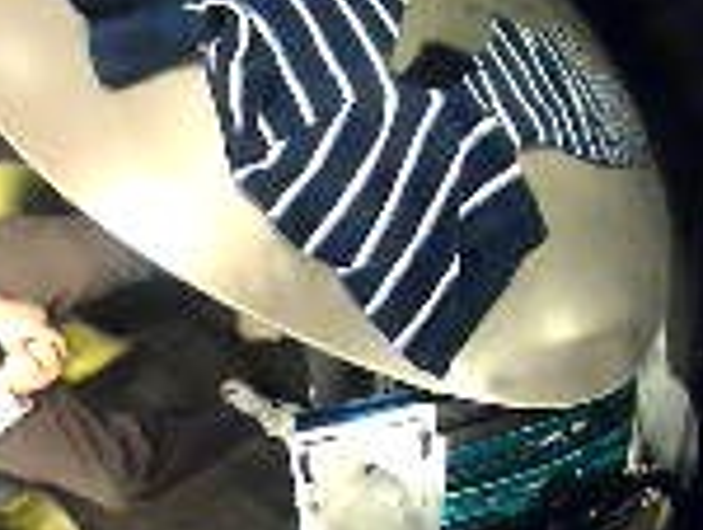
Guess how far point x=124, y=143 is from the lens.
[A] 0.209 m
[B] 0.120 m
A
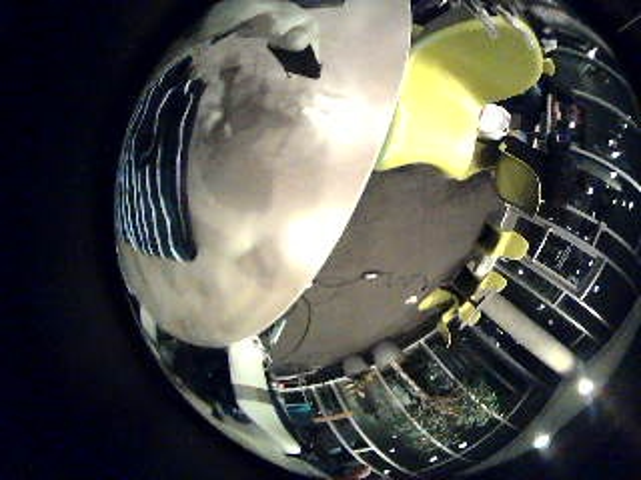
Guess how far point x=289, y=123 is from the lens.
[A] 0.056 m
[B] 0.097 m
B
